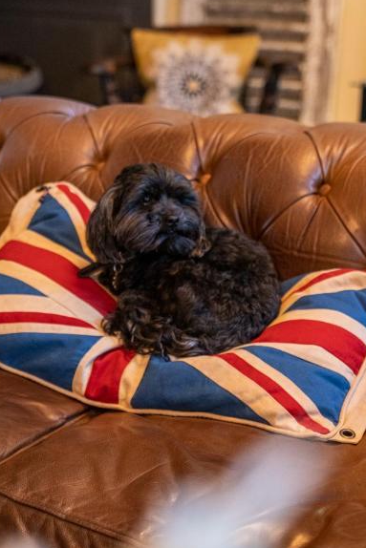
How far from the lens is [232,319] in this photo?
1.69 metres

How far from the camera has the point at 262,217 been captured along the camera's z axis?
73.5 inches

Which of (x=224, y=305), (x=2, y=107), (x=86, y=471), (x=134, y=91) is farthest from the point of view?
(x=134, y=91)

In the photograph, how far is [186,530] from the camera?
1.25 meters

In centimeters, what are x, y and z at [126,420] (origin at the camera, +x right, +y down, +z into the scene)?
(-10, 26, 156)

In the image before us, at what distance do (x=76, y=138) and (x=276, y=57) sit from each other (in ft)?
7.84

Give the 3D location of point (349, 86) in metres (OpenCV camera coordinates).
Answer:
(0.83, -0.94, 4.44)

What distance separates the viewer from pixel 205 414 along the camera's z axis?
1.55m

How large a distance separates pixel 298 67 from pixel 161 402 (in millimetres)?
2802

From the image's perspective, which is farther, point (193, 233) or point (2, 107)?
point (2, 107)

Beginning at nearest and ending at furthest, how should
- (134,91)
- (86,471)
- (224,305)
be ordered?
(86,471) → (224,305) → (134,91)

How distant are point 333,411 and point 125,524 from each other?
0.43m

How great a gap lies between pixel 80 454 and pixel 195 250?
1.72 ft

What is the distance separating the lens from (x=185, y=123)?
2.03m

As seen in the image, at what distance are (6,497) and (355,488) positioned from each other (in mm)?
548

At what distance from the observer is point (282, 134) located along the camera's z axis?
6.33ft

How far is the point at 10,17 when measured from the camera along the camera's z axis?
466 centimetres

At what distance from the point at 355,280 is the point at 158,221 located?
40 centimetres

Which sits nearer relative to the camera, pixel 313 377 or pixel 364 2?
pixel 313 377

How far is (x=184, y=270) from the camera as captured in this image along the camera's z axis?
177cm

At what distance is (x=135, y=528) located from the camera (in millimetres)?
1260

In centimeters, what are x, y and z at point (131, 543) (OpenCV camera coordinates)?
(-7, 39, 125)
